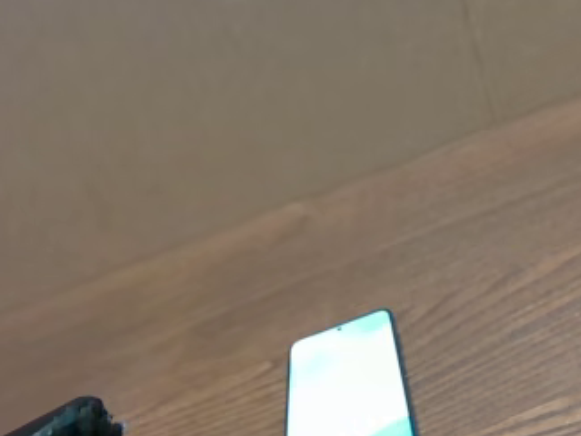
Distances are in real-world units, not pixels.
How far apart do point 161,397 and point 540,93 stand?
466mm

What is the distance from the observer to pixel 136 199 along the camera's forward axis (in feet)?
2.136

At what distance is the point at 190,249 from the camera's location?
2.139 ft

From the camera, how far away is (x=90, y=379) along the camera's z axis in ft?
1.649

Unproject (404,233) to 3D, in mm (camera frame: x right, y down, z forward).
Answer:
(98, 13, 486)

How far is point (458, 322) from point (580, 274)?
85 mm

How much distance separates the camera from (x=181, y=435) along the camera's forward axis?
39.1 centimetres

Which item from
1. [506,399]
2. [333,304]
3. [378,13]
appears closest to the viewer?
[506,399]

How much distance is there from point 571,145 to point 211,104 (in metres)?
0.351

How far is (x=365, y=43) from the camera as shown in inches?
22.61

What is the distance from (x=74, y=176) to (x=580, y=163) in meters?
0.496

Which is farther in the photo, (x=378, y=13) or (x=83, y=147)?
(x=83, y=147)

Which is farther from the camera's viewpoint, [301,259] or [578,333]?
[301,259]

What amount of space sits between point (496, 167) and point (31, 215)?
480mm

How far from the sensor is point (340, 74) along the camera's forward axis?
588mm

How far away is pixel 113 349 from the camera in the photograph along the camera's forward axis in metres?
0.531

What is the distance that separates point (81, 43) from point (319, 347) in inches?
15.04

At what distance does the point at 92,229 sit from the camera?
668 millimetres

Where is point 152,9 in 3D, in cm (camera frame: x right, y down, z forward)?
(-12.4, -19.3, 57.1)

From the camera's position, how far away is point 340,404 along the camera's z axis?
0.336 meters

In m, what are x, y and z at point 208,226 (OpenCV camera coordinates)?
(-0.086, 0.009, 0.661)

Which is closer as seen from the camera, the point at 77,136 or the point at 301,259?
the point at 301,259

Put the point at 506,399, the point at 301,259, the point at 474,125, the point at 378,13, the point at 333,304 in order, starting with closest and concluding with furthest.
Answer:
the point at 506,399, the point at 333,304, the point at 301,259, the point at 378,13, the point at 474,125
